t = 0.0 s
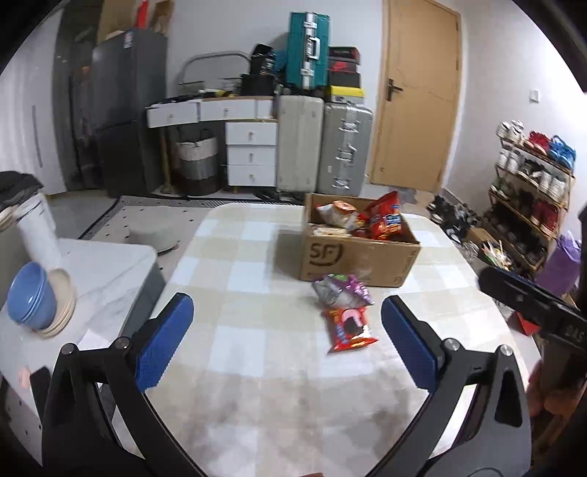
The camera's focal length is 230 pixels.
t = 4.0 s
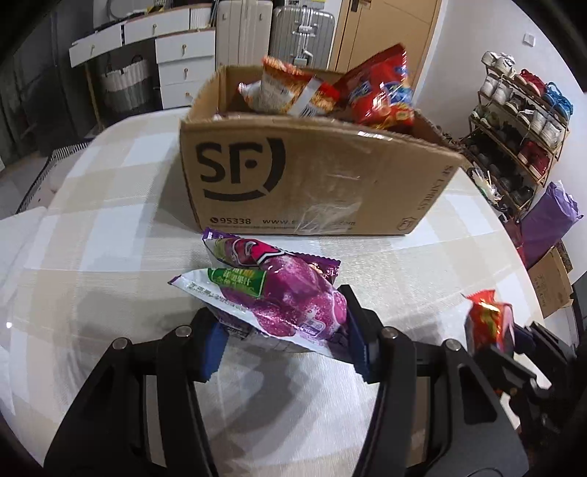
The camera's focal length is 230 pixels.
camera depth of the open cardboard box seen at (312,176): 0.18 metres
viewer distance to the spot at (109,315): 0.16 metres
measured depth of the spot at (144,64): 1.03 metres
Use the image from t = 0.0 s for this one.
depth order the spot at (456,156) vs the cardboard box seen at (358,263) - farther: the spot at (456,156)
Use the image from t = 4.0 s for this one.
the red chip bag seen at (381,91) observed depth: 0.18 metres
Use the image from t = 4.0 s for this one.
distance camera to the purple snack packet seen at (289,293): 0.09 metres
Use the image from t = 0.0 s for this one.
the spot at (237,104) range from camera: 1.55 metres
